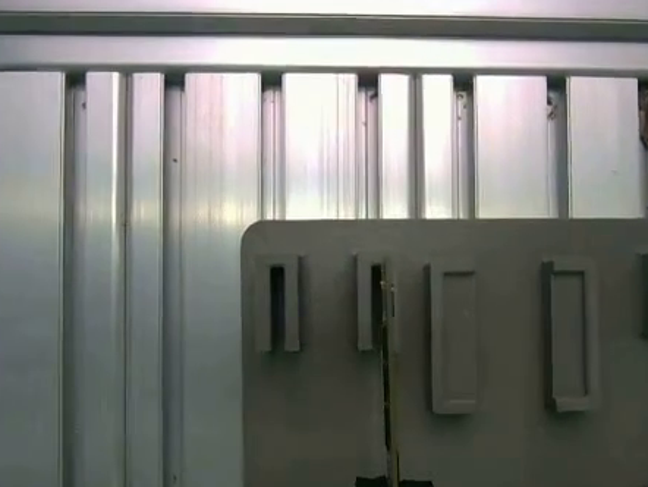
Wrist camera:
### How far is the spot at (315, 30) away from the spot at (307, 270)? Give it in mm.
Taking depth into account, the spot at (315, 30) and the spot at (307, 270) are 102 mm apart.

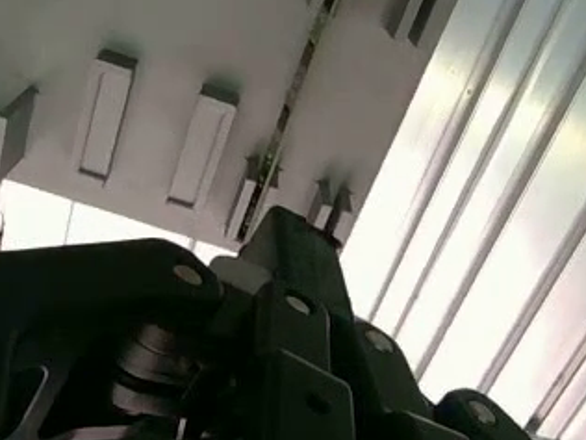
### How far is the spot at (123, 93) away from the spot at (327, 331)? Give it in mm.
Taking depth into account, the spot at (123, 93) and the spot at (327, 331) are 227 mm apart.

